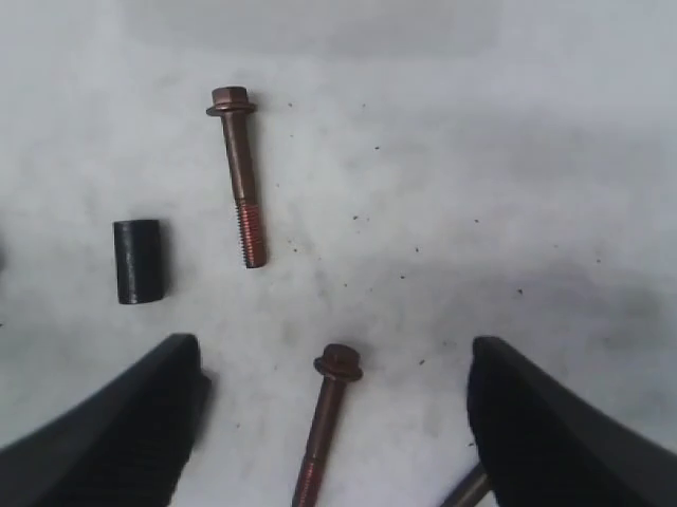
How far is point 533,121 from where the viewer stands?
0.709 ft

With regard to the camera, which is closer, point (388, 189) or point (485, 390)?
point (485, 390)

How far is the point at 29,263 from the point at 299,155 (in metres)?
0.13

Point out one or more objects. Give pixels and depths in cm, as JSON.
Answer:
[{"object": "bolt", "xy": [321, 433], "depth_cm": 21.4}]

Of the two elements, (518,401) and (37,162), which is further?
(37,162)

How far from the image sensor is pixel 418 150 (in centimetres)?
22.0

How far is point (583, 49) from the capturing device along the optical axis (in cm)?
21.4

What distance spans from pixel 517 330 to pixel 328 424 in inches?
3.45

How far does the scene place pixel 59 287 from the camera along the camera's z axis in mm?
232

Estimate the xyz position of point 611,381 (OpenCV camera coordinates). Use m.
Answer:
(0.112, 0.062, 0.215)

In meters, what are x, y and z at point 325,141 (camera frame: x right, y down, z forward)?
(-0.006, -0.038, 0.223)

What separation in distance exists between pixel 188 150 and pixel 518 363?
17.2 centimetres

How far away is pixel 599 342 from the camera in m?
0.21

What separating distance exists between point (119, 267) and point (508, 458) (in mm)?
170

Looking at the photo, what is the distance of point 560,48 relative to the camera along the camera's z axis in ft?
0.71

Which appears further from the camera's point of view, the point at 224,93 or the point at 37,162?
the point at 37,162

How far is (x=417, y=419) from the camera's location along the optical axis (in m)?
0.22

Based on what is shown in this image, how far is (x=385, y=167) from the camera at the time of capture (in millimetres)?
221
